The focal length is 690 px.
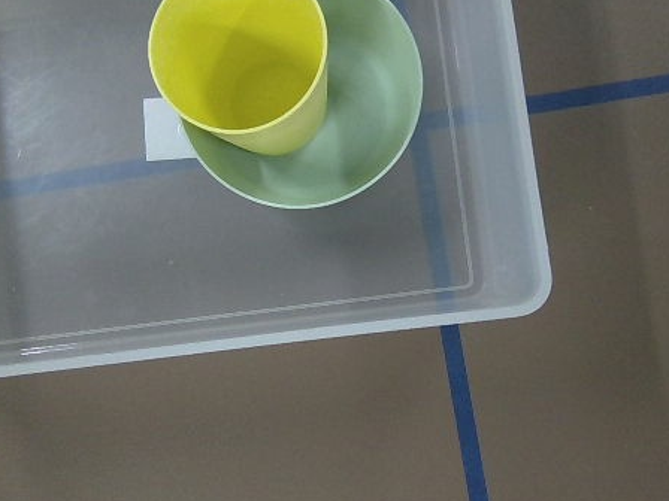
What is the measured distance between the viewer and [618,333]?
359 millimetres

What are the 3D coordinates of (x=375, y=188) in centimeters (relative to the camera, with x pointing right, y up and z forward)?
(2.2, 3.3, 37.5)

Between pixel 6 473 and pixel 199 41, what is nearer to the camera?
pixel 199 41

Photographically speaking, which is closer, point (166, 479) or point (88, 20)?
point (166, 479)

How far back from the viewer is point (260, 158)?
375 millimetres

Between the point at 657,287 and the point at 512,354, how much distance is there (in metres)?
0.085

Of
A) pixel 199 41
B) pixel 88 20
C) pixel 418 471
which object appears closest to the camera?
pixel 199 41

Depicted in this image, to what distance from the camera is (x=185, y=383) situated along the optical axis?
1.214ft

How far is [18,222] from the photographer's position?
385 millimetres

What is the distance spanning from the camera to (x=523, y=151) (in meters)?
0.274

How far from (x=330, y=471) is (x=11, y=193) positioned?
0.751 ft

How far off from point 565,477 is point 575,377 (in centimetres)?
5.2

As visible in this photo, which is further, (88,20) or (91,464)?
(88,20)

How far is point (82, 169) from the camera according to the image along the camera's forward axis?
386mm

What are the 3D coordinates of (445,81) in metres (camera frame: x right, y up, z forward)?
(0.061, 0.092, 0.379)

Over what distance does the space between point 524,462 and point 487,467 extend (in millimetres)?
20

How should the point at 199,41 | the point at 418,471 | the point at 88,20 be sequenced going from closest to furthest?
the point at 199,41
the point at 418,471
the point at 88,20

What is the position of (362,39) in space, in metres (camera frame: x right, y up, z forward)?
(0.015, 0.112, 0.374)

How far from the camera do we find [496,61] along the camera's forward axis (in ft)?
0.990

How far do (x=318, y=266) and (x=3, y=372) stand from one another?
159 millimetres

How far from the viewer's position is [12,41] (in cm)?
39.6

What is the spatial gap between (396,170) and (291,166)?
0.056m

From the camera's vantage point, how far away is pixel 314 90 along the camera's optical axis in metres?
0.307
